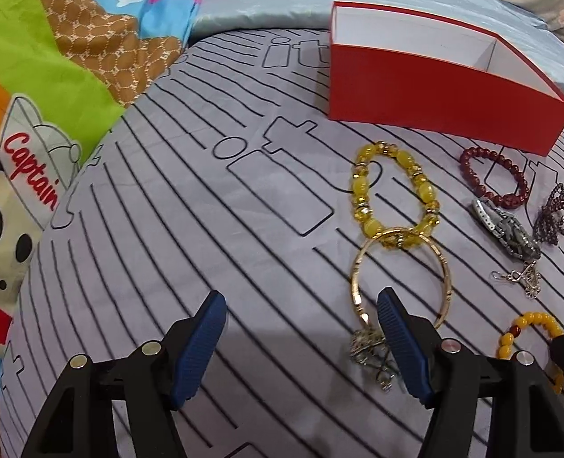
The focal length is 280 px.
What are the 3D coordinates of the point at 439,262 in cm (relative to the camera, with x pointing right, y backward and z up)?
(8.7, -13.5, -2.0)

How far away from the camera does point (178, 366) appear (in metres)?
0.070

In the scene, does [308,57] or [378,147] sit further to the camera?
[308,57]

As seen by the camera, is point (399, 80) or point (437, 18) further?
point (437, 18)

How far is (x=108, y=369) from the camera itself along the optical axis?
6.7 centimetres

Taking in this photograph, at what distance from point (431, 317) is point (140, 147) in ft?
0.804

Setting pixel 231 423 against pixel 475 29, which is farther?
pixel 475 29

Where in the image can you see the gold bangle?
(402, 278)

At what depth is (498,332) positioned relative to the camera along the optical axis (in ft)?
0.354

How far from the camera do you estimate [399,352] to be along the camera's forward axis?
3.26 inches

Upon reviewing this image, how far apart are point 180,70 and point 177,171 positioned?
7.66 inches

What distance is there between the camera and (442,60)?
13.4cm

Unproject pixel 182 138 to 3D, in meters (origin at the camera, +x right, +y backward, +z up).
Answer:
(-0.083, -0.206, 0.074)

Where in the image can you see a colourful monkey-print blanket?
[32,108]

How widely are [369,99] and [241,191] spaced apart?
0.375 ft

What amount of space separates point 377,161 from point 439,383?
0.149 m

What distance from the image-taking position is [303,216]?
0.518 feet

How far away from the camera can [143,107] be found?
244mm

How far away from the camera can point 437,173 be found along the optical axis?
0.545ft
